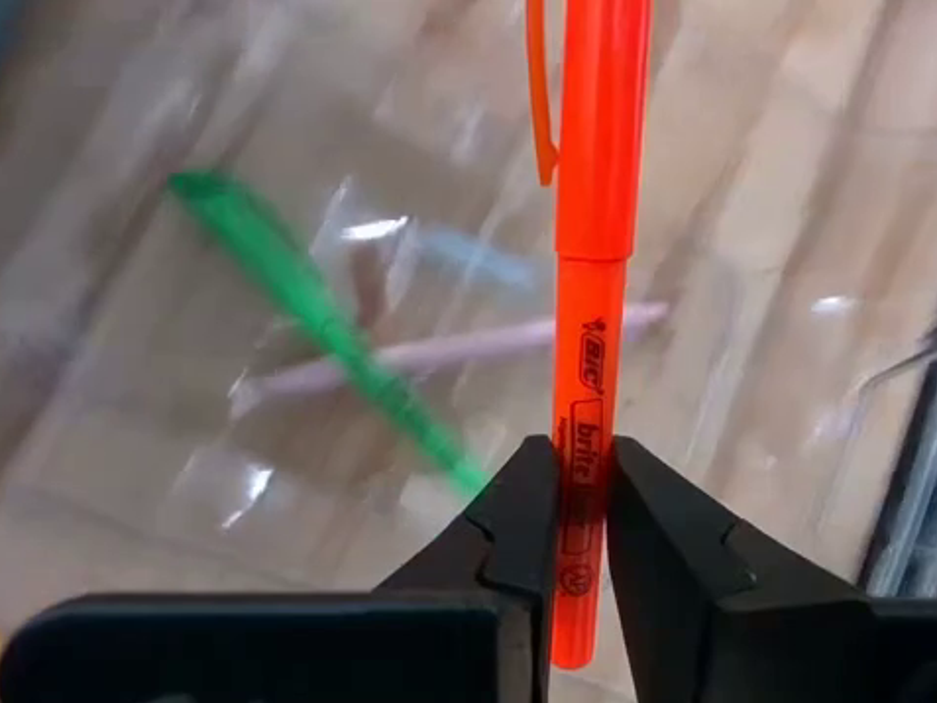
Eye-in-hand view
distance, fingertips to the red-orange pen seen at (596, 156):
53 mm
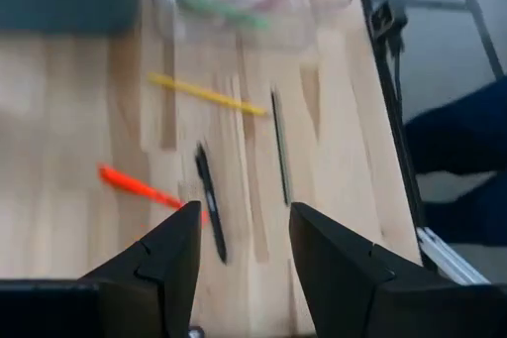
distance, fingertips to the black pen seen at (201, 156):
295 mm
